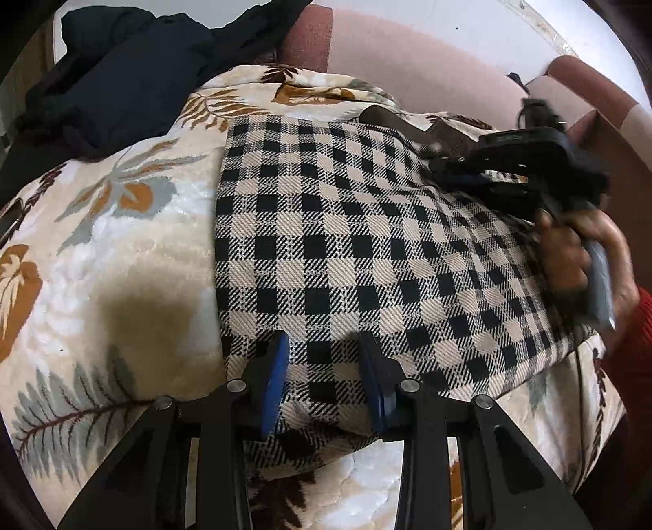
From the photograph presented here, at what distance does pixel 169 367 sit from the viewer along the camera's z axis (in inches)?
3.99

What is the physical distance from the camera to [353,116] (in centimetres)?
33.0

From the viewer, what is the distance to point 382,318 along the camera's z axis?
125mm

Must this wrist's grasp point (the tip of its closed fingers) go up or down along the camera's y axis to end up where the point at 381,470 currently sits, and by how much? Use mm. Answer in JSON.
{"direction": "down", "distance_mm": 67}

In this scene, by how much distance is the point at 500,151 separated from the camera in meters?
0.151

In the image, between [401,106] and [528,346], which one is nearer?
[528,346]

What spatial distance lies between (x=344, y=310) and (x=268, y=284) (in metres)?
0.041

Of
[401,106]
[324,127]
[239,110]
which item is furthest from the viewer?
[401,106]

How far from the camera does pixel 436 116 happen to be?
44.9cm

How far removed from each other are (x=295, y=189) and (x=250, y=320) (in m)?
0.086

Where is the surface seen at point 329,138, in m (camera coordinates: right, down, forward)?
(0.004, -0.111, 0.186)

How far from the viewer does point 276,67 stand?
1.017 feet

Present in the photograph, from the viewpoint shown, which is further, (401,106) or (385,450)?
(401,106)

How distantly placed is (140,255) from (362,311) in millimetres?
131

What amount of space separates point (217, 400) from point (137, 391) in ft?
0.216

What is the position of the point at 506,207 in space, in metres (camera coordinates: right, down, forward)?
(0.181, -0.065, 0.196)

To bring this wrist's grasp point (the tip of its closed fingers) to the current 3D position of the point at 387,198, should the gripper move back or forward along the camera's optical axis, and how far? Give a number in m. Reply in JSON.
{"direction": "forward", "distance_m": 0.038}

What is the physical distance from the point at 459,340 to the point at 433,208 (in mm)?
105

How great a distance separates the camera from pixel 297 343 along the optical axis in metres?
0.115

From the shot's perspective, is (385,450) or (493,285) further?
(493,285)

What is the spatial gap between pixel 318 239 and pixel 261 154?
0.085 metres

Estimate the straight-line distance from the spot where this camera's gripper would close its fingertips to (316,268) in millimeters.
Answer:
38

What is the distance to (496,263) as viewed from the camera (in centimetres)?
16.0

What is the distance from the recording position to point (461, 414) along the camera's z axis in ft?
0.207

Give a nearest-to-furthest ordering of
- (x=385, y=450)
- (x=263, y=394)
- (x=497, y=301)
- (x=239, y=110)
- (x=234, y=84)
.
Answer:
(x=263, y=394), (x=385, y=450), (x=497, y=301), (x=239, y=110), (x=234, y=84)

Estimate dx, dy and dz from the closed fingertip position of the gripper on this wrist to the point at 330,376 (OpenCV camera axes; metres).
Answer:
(0.003, 0.012, -0.023)

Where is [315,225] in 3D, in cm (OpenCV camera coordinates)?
(-0.6, -2.7, 14.2)
